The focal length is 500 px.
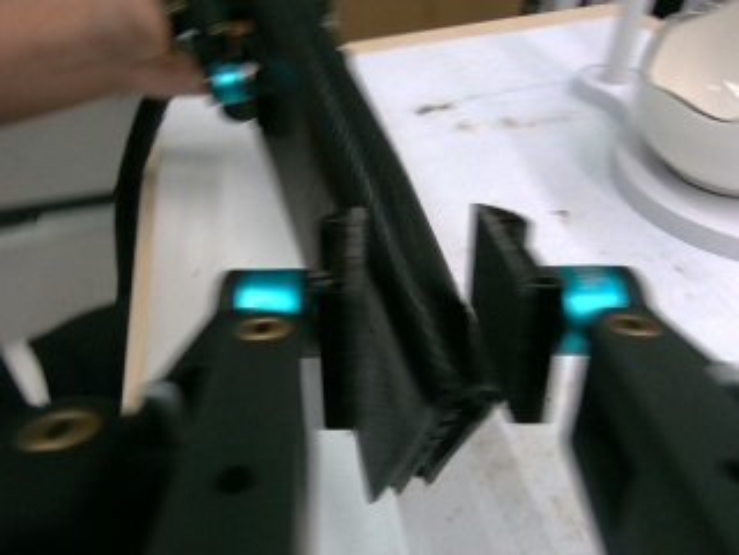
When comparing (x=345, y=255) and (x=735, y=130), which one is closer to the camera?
(x=345, y=255)

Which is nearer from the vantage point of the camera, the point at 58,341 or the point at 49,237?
the point at 58,341

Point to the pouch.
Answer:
(375, 287)

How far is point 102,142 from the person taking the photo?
68.30 inches

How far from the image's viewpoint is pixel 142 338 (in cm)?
27.1

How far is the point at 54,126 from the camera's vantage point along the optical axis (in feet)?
6.049

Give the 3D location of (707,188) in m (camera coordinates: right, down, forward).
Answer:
(0.206, -0.054, 0.300)

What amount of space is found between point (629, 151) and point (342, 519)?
30.3cm

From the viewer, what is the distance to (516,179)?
35.1 centimetres

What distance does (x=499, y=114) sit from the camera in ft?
1.372

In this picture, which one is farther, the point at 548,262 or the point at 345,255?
the point at 548,262

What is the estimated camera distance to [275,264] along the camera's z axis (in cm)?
30.3

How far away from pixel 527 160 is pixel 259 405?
0.345m

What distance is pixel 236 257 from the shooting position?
0.310 metres

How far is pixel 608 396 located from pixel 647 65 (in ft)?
1.012

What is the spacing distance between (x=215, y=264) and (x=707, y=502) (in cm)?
28.9

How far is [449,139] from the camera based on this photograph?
1.288 ft

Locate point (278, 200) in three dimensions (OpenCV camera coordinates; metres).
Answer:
(-0.063, -0.054, 0.350)
